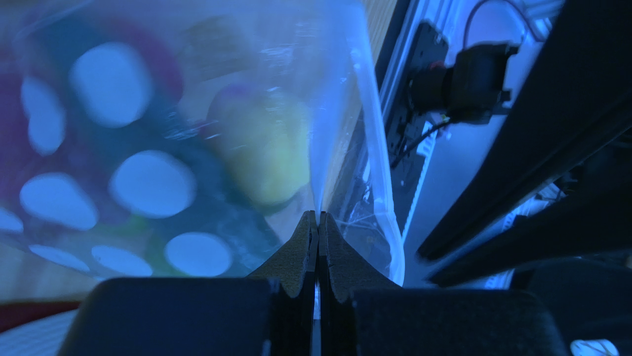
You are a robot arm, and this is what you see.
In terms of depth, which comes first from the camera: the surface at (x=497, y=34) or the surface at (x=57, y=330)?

The surface at (x=57, y=330), it seems.

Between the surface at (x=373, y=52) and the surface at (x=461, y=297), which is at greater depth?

The surface at (x=373, y=52) lies farther out.

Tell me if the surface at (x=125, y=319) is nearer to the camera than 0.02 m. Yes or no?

no

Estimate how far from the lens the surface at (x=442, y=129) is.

Somewhere near 0.529 m.

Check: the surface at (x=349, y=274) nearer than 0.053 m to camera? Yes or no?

no

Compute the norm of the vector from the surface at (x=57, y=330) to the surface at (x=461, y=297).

About 0.315 m, straight-line.

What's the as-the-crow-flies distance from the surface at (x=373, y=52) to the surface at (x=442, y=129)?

The distance is about 0.191 m.

